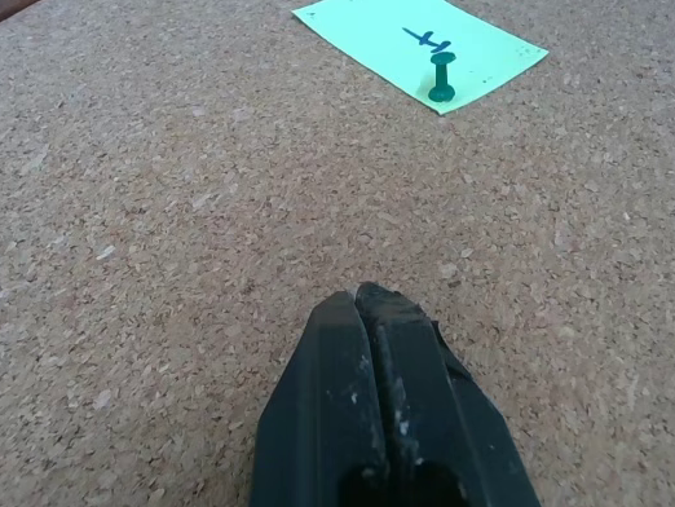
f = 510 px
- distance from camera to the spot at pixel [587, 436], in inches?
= 3.6
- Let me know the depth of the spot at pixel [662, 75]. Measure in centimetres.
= 16.1
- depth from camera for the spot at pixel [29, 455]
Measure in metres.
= 0.087
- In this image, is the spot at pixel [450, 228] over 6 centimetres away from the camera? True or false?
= True.
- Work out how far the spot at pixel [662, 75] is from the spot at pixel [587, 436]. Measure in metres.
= 0.125
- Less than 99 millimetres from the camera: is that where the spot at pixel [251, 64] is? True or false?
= False.
